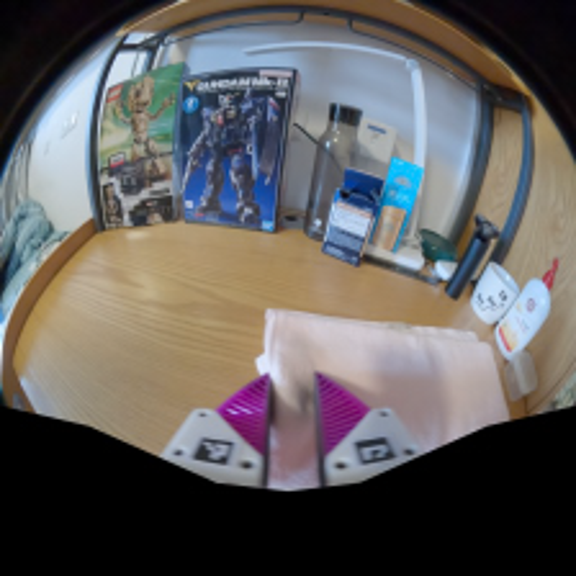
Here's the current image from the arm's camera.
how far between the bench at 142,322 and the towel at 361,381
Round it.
25 centimetres
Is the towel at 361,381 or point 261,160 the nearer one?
the towel at 361,381
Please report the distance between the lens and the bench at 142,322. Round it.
23 centimetres
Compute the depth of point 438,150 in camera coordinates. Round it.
38 centimetres
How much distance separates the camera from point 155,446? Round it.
13 centimetres
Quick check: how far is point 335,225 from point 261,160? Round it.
16 centimetres
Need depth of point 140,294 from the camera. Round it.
26 centimetres
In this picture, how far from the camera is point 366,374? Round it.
21 centimetres
